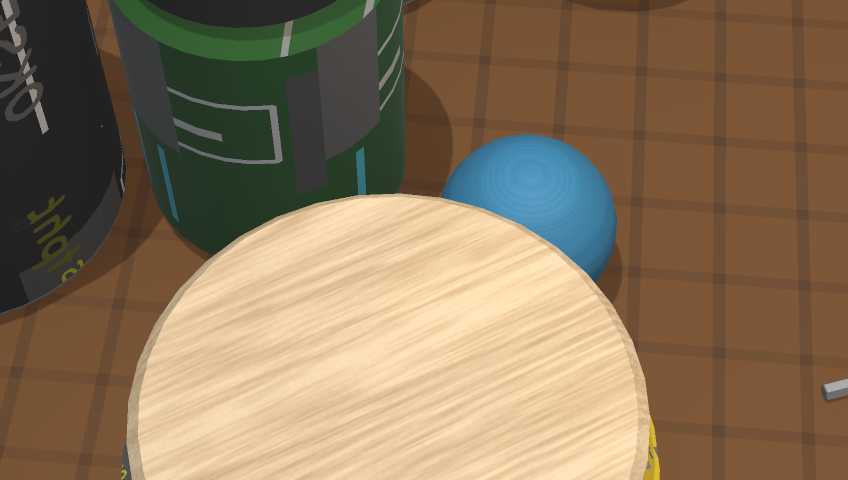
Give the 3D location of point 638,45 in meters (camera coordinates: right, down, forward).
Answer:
(0.054, -0.049, 0.441)

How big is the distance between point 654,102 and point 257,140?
0.12m

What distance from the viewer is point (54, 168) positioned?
1.210ft

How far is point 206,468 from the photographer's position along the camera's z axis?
26.3cm

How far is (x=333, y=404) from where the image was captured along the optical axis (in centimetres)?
26.8

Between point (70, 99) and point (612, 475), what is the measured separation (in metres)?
0.16

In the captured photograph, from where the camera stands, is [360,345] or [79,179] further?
[79,179]

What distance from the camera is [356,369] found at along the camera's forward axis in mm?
272

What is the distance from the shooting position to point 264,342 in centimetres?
27.4

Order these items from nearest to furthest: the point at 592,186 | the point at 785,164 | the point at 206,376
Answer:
the point at 206,376
the point at 592,186
the point at 785,164

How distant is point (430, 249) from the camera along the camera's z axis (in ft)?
0.93

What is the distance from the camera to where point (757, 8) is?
1.468 feet

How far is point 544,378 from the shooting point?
27.1 centimetres

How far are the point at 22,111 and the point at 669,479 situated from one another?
15.6 centimetres

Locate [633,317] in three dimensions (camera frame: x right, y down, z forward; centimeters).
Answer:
(4.8, 1.8, 39.9)

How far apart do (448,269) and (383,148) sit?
0.351 ft

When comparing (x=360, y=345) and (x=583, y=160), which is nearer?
(x=360, y=345)

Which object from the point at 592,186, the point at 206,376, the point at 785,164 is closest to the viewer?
the point at 206,376

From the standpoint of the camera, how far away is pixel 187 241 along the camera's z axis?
410 mm

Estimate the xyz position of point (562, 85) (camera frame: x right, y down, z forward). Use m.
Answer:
(0.034, -0.038, 0.434)

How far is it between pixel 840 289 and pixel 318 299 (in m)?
0.17

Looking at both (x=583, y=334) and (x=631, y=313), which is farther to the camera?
(x=631, y=313)

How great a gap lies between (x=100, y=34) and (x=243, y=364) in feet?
0.63
